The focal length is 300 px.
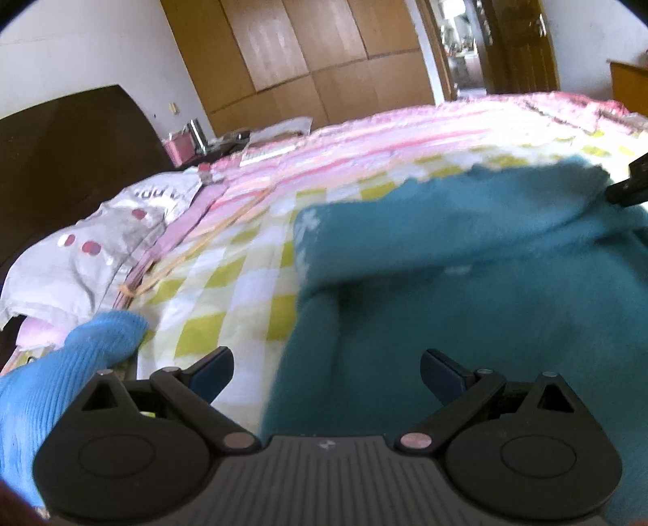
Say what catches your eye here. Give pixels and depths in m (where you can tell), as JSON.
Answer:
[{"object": "wooden wardrobe", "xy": [304, 53], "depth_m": 1.650}, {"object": "pink striped quilt", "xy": [364, 134]}, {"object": "dark headboard", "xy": [60, 161]}, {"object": "green-and-white checked sheet", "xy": [227, 275], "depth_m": 0.369}, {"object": "teal garment", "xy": [465, 291], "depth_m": 0.214}, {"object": "open doorway", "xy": [465, 48], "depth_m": 3.827}]

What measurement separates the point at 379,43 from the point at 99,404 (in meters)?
2.323

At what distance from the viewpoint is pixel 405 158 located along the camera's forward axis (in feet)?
1.778

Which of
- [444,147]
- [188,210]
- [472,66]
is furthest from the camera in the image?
[472,66]

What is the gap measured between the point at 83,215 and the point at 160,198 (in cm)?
37.4

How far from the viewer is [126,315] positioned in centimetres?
29.0

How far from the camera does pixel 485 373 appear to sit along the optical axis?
9.1cm

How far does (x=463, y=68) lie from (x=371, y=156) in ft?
18.503

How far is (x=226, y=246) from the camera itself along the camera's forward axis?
0.450 meters

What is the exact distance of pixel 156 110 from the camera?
131.7cm

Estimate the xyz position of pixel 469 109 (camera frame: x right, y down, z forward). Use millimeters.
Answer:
(460, -552, 779)

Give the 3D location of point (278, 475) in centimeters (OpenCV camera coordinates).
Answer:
(-0.9, 3.7, 4.9)

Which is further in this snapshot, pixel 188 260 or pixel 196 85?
pixel 196 85

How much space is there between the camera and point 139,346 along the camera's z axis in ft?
0.954

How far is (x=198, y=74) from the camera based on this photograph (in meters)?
1.703

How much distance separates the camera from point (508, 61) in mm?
1961

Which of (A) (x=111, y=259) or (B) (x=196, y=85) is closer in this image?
(A) (x=111, y=259)

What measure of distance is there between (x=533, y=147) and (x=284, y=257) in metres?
0.501
